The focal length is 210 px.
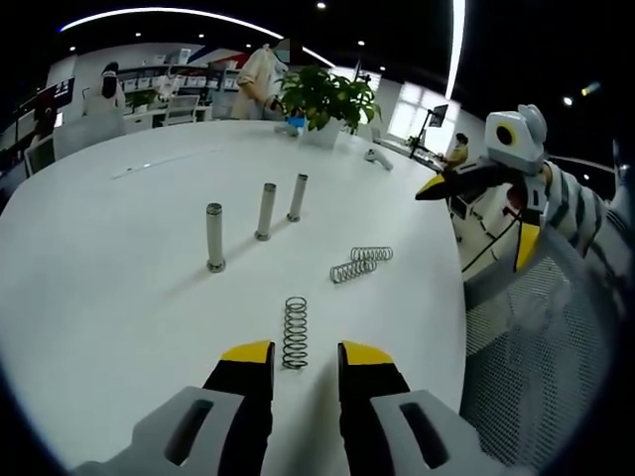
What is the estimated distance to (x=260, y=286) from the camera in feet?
0.544

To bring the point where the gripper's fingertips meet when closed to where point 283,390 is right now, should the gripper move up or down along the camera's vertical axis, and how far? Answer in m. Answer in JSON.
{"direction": "down", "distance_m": 0.028}

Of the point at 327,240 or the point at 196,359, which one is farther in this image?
the point at 327,240

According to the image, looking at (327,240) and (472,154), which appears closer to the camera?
(327,240)

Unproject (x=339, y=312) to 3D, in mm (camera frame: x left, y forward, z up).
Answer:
(-22, 163, -54)

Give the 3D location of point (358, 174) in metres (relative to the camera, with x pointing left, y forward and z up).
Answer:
(-0.125, 0.535, 0.197)

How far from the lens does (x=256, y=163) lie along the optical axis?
41.1cm

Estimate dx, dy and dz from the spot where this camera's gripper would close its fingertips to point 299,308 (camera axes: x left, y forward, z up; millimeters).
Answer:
(14, 41, 10)

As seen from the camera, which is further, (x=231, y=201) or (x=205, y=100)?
(x=205, y=100)

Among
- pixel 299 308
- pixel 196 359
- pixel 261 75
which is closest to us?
pixel 196 359

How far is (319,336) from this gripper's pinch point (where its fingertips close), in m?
0.027

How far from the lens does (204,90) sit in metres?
3.355

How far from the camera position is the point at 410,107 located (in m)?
3.947

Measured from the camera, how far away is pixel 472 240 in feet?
9.088

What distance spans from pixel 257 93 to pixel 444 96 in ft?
16.443

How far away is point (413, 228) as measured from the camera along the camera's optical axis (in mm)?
338

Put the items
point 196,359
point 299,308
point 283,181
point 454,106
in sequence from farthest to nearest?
point 454,106, point 283,181, point 299,308, point 196,359

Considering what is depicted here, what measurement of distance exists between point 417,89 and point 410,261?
5.752m

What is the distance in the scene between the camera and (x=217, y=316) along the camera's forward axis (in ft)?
0.434

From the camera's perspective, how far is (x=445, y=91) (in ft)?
10.767

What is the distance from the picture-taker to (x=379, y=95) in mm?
4105

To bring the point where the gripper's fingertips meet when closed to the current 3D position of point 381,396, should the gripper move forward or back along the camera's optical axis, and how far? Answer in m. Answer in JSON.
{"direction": "back", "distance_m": 0.055}

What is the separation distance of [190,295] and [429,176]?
1.293 metres

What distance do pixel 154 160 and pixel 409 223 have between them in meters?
0.544

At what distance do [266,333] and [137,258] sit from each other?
141mm

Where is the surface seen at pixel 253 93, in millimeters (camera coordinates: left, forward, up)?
(414, 1141, 1072)

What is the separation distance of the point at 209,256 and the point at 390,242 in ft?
0.742
